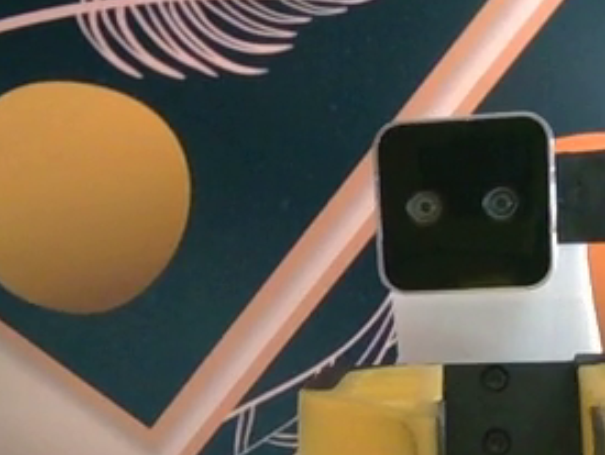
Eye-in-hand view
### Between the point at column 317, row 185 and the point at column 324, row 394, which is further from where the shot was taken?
the point at column 317, row 185

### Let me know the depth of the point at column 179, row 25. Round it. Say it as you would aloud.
twenty-six inches

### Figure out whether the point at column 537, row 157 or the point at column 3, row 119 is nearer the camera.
the point at column 537, row 157

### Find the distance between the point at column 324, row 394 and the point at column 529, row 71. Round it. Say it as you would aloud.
twenty-one inches

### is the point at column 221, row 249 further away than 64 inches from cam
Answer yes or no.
no

